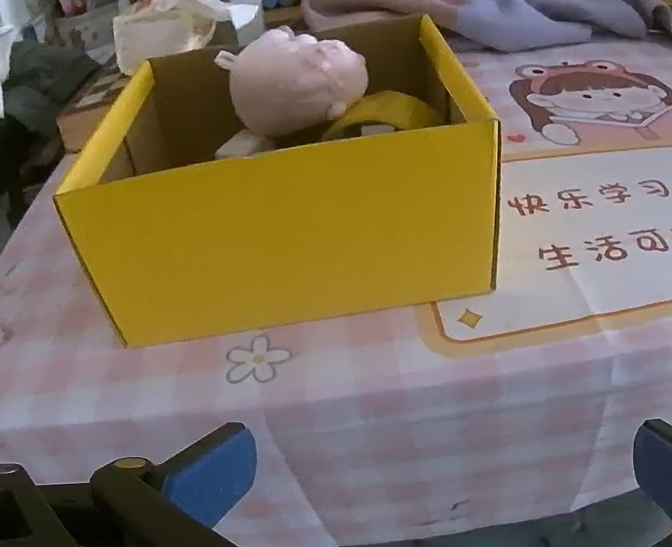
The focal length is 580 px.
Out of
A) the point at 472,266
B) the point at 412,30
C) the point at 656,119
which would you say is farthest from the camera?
the point at 656,119

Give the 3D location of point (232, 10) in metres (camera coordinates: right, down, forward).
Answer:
(-0.119, -0.276, 0.571)

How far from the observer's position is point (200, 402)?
1.047 ft

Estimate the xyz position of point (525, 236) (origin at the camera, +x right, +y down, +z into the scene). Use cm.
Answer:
(13.1, -2.6, 38.9)

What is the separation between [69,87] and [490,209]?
647mm

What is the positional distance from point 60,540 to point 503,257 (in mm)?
343

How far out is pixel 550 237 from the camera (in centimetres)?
38.5

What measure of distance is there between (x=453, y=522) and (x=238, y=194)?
0.29 m

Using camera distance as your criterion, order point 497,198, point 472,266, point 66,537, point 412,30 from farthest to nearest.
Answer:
point 412,30
point 472,266
point 497,198
point 66,537

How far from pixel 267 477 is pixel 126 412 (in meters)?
0.10

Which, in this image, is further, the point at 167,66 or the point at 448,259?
the point at 167,66

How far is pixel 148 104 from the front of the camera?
44.0 centimetres

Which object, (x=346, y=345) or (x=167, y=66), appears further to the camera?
(x=167, y=66)

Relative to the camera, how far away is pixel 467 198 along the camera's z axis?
30.6 cm

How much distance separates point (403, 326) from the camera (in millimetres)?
340

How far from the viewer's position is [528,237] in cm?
38.6

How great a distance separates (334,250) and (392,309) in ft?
0.19

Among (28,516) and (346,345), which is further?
(346,345)

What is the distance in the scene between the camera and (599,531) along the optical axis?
0.85 metres

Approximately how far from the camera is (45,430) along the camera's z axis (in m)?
0.32

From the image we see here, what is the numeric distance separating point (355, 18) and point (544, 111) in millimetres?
268

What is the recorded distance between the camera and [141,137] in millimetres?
419

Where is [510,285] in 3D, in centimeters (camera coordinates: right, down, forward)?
(10.9, 0.8, 35.4)
